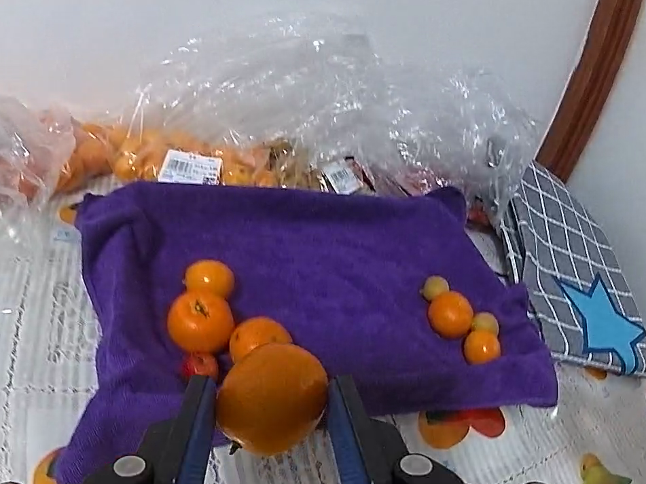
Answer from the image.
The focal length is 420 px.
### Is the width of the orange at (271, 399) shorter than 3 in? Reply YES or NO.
YES

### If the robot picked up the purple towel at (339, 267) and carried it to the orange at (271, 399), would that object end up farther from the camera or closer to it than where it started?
Closer

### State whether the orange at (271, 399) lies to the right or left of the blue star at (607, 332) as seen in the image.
Left

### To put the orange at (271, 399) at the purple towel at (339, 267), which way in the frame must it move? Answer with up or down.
Up

